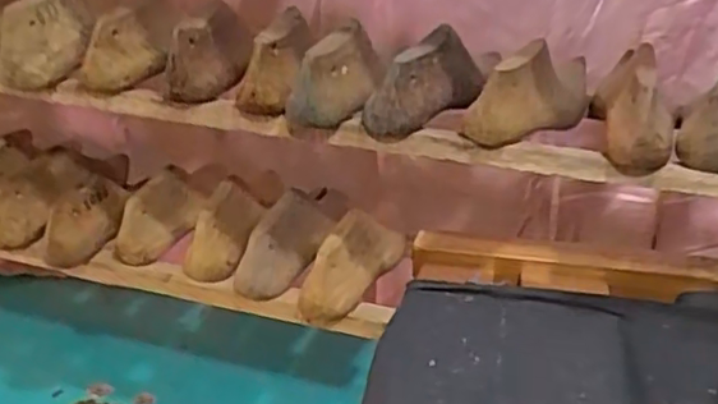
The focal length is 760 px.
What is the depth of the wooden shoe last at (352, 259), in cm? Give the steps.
Edges: (381, 224), (306, 321)
Physical size ≈ 13.6 cm
Size in the image = √((381 − 306)² + (321 − 224)²) = 123 px
Depth = focal length × physical size ÷ size in the image = 760 × 13.6 ÷ 123 = 84.0 cm
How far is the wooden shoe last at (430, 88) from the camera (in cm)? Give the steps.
Edges: (363, 126), (469, 55)
Physical size ≈ 12.1 cm
Size in the image = √((469 − 363)² + (126 − 55)²) = 128 px
Depth = focal length × physical size ÷ size in the image = 760 × 12.1 ÷ 128 = 71.8 cm
